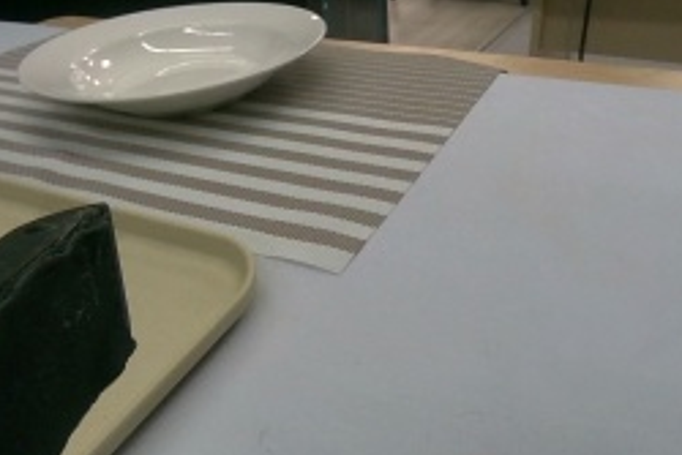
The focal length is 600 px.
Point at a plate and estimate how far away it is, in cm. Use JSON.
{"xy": [170, 61], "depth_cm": 47.3}
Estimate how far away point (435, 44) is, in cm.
267.0
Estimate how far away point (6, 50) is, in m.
0.559
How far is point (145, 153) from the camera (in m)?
0.358
